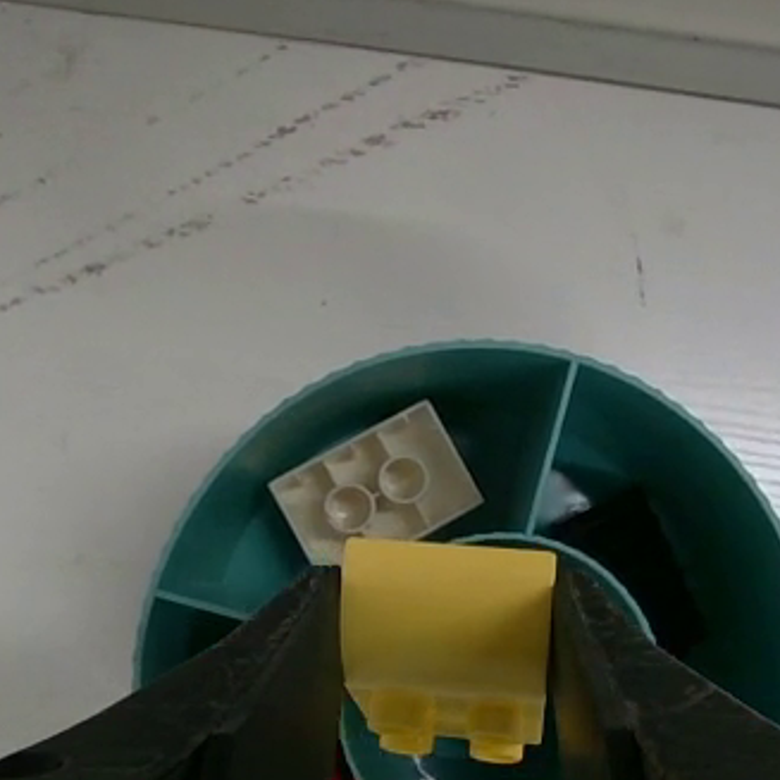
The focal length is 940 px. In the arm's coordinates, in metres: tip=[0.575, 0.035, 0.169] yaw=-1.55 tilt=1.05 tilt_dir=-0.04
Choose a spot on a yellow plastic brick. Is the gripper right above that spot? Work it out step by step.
Yellow plastic brick: at (444, 621)
Going straight down, the gripper lands at: (444, 587)
Error right in the image ≈ 0.000 m
Error up in the image ≈ -0.005 m
Image right, in the arm's axes = (cos(yaw), sin(yaw)) = (cos(-1.55), sin(-1.55)) = (0.021, -1.000)
Image up, in the arm's axes = (-sin(yaw), cos(yaw)) = (1.000, 0.021)
Move = error right × image right + error up × image up = 0.000 × (0.021, -1.000) + (-0.005) × (1.000, 0.021) = (-0.005, 0.000) m
Target = tip + move = (0.575, 0.035) + (-0.005, 0.000) = (0.570, 0.035) m
Distance to move = √((-0.005)² + 0.000²) = 0.005 m
Lined up (within 0.02 m)? 0.005 < 0.02, so yes
